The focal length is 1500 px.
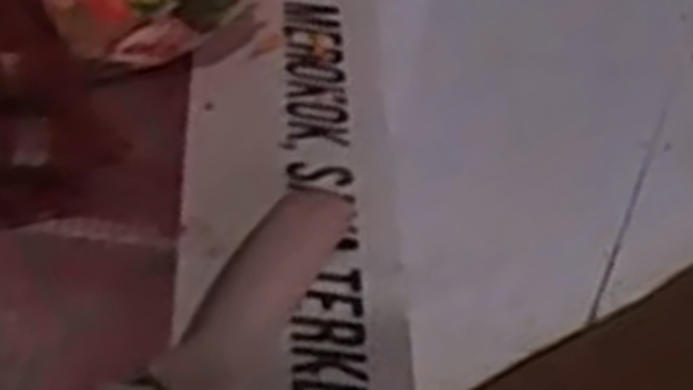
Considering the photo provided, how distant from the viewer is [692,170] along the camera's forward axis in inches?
44.34

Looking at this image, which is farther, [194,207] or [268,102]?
[268,102]

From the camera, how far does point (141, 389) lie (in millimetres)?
378

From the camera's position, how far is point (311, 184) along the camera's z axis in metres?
0.47

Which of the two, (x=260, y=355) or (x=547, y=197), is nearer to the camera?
(x=260, y=355)

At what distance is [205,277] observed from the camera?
0.43m

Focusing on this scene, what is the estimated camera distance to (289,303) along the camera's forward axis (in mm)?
423

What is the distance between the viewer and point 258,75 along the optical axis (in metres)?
0.51

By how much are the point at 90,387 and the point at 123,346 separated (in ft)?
0.06

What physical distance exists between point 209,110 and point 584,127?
64.9 centimetres

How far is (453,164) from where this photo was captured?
3.585 feet

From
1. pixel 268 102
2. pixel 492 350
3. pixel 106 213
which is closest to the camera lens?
pixel 106 213

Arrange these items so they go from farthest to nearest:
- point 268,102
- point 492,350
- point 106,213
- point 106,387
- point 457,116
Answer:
point 492,350 → point 457,116 → point 268,102 → point 106,213 → point 106,387

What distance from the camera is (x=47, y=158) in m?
0.41

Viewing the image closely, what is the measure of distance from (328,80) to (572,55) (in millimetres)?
574

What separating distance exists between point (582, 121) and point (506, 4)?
0.12 metres

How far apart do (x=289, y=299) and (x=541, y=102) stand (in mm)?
678

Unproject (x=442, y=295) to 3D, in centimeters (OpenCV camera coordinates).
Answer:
(7.3, 7.7, 116.6)

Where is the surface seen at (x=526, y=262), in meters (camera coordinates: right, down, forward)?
(0.137, 0.051, 1.171)

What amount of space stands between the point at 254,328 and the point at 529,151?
0.71 m

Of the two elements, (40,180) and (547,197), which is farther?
(547,197)

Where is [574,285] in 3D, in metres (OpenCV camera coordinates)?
(0.177, 0.070, 1.190)

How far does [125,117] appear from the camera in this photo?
1.565 ft
